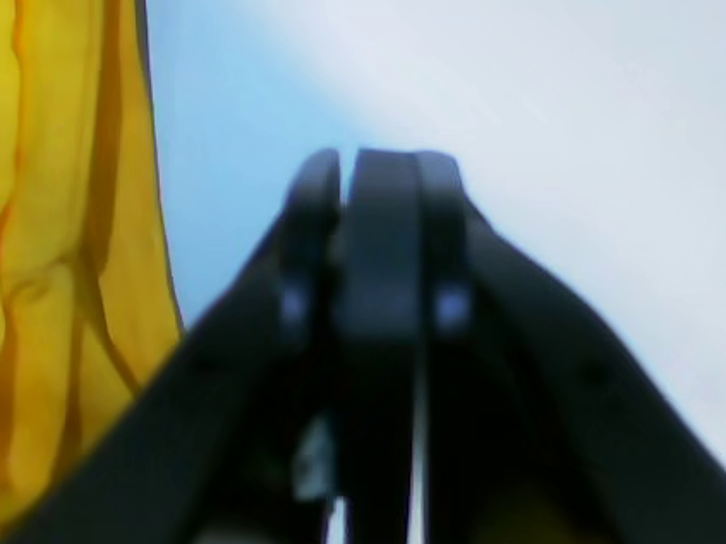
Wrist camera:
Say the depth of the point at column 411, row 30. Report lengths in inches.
7.9 in.

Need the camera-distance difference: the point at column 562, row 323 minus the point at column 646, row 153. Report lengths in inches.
-4.3 in.

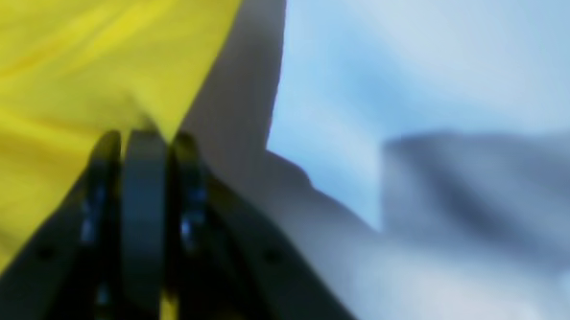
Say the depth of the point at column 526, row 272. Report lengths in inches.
5.4 in.

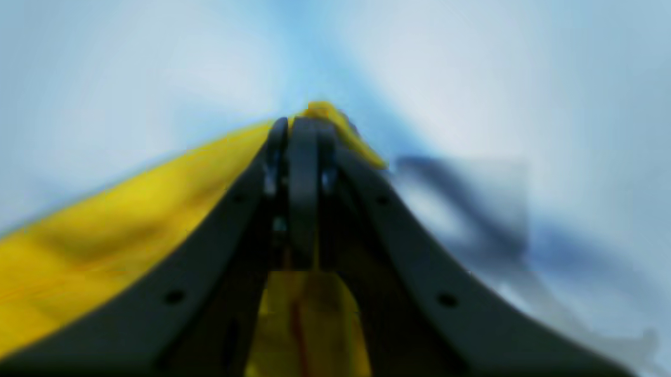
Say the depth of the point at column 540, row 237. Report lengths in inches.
5.0 in.

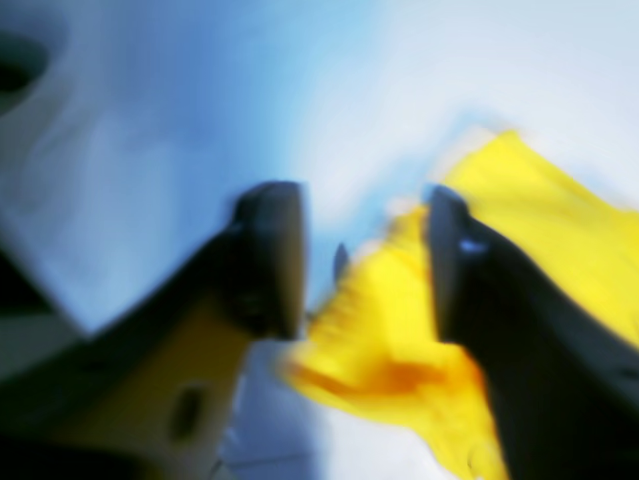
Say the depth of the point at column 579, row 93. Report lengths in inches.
9.9 in.

